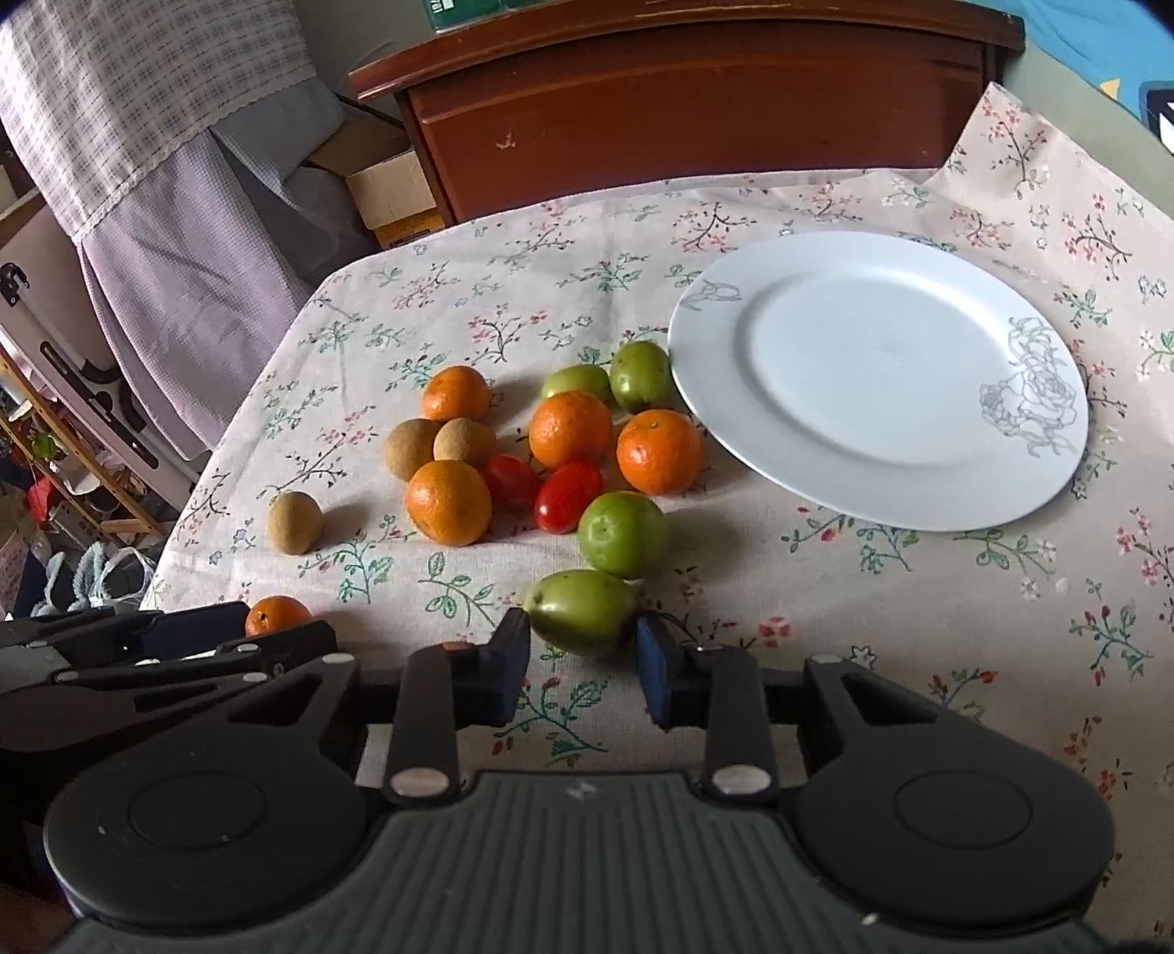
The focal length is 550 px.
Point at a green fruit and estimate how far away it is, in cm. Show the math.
Position in the image: (585, 610)
Edge pixels: (566, 651), (593, 569)
Span in pixels = √((593 − 566)² + (651 − 569)²) = 86 px
Physical span ≈ 2.6 cm
Depth = focal length × physical span / span in pixels = 550 × 2.6 / 86 = 16.6 cm
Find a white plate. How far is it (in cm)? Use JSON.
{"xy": [878, 376], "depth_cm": 21.2}
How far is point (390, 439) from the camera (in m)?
0.23
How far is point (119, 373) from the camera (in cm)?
57.2
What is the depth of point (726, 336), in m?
0.24
